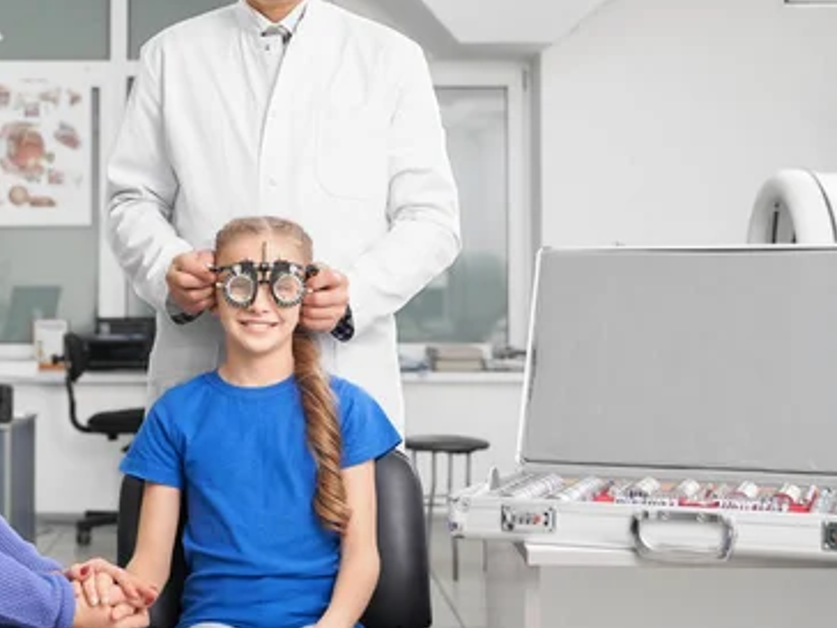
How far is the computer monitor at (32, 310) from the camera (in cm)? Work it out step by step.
Edge pixels: (6, 313), (57, 313)
Real size ≈ 25.6 cm
Size in the image = 57 - 6 = 51 px
Focal length ≈ 1300 px
Distance = focal length · real size / size in the image = 1300 · 25.6 / 51 = 652.5 cm
